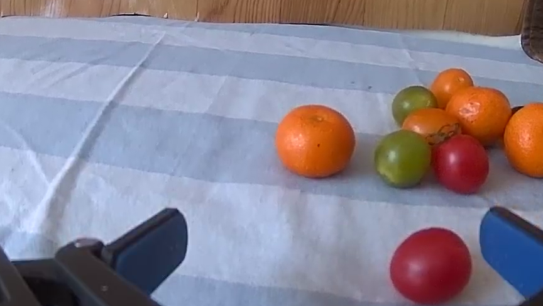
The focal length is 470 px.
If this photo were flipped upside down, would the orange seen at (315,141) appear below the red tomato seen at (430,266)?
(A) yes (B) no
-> A
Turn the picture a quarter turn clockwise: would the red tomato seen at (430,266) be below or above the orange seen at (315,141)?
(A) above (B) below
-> B
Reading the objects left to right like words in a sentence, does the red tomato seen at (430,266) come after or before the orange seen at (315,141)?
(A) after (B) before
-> A
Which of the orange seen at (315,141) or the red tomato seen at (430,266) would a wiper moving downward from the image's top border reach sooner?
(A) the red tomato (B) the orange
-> B
